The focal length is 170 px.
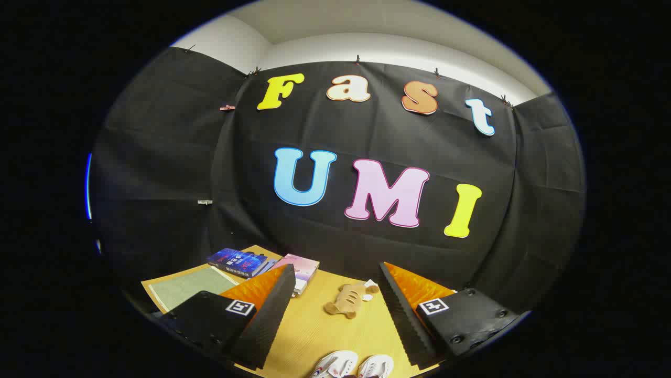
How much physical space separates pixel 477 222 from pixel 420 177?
0.416 m

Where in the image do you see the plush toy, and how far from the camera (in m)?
[350, 301], 0.488 m

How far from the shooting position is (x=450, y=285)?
69.9 cm

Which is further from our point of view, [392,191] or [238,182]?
[238,182]

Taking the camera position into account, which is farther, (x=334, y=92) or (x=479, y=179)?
(x=334, y=92)

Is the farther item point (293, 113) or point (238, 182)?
point (238, 182)

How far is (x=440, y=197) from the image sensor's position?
0.700 m

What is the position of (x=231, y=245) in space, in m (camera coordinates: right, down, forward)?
(-0.751, 0.399, 0.973)

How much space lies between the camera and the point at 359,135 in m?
0.763

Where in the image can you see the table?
(314, 328)

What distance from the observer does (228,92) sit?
0.907 metres

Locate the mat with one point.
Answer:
[188,287]

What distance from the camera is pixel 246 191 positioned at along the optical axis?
0.932m

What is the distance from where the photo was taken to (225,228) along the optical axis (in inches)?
38.04

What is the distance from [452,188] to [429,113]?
0.436m

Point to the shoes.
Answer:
(350,366)

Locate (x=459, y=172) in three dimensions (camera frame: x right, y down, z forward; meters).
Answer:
(0.563, -0.126, 0.669)

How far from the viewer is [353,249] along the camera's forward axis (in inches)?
31.82

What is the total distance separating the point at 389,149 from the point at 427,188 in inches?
10.53

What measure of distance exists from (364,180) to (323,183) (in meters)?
0.194

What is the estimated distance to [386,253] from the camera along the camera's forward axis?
0.772 metres
